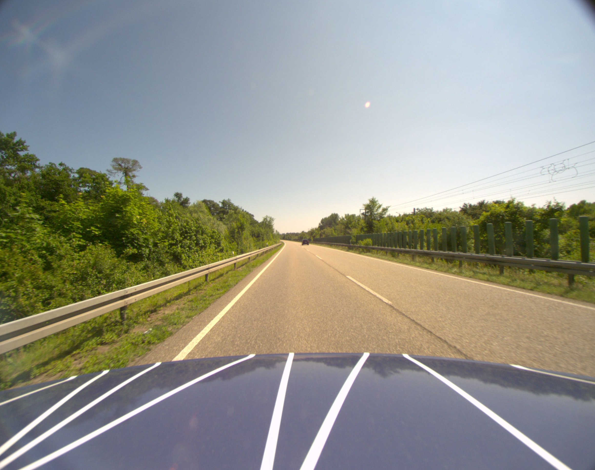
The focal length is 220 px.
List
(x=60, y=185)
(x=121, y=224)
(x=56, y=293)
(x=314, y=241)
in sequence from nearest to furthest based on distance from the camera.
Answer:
1. (x=56, y=293)
2. (x=121, y=224)
3. (x=60, y=185)
4. (x=314, y=241)

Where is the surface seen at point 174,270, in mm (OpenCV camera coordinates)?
(-6275, 1827, 11041)

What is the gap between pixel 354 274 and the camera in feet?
33.7

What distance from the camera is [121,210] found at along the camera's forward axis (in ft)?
27.7

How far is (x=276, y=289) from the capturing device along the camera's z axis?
24.4ft

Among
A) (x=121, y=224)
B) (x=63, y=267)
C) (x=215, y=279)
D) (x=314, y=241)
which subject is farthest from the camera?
(x=314, y=241)

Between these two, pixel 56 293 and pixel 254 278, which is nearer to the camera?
pixel 56 293

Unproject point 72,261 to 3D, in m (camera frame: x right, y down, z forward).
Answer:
(-6.46, 0.75, 6.17)

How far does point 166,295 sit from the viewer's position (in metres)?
5.17

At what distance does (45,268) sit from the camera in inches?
240

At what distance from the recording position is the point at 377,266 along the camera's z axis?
12.9 metres

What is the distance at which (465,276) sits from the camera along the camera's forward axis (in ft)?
28.7

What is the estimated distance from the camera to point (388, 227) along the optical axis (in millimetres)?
27696

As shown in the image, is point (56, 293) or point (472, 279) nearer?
point (56, 293)

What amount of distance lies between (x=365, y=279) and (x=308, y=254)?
14.7 m

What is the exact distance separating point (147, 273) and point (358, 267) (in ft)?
33.8

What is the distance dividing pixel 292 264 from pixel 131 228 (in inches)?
352

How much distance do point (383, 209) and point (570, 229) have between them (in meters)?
25.5

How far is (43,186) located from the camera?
32204 millimetres

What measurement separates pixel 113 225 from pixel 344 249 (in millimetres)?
24550

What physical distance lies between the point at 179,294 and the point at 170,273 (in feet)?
13.7

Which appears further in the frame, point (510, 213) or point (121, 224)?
point (510, 213)

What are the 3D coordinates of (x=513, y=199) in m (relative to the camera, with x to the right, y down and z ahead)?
(11.75, -1.93, 12.49)
